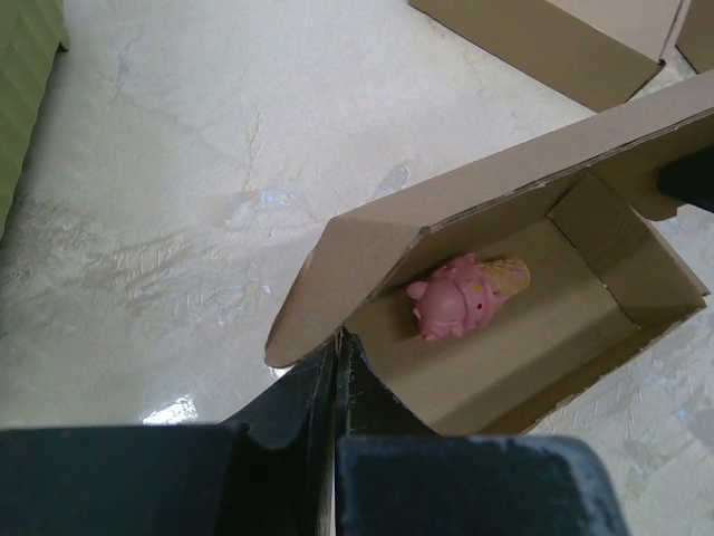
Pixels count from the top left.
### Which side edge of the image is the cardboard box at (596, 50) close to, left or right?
right

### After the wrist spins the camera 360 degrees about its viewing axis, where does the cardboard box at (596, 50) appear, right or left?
right

